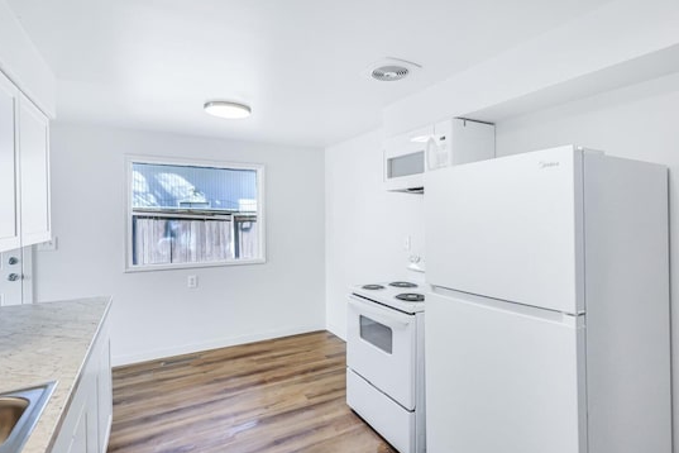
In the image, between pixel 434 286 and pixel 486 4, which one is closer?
pixel 486 4

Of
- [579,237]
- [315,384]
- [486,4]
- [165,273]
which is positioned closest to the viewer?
[579,237]

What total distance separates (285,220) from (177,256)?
3.91 ft

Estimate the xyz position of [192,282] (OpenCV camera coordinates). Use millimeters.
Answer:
(-1502, 577, 3936)

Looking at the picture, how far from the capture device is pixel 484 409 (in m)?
1.53

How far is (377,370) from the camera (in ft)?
8.00

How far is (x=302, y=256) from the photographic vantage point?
4.52 meters

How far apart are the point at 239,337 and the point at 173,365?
0.72 metres

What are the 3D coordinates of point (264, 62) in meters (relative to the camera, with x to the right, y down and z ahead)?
(-0.41, -0.90, 2.06)

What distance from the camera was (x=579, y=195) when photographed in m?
1.23

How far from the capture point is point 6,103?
1.61 m

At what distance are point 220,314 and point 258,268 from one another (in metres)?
0.62

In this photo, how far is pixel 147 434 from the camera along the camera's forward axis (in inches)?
98.9

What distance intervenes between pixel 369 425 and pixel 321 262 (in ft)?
7.57

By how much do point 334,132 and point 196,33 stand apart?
2.03 m

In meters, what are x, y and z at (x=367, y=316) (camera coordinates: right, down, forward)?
(0.20, 0.62, 2.56)

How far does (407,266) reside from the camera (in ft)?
10.3

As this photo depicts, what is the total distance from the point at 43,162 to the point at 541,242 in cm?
252

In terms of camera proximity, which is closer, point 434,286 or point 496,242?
point 496,242

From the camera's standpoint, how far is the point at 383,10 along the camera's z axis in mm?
1523

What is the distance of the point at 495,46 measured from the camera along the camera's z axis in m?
1.80

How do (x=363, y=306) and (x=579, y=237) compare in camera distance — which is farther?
(x=363, y=306)

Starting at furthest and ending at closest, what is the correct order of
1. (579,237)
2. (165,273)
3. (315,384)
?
(165,273) → (315,384) → (579,237)
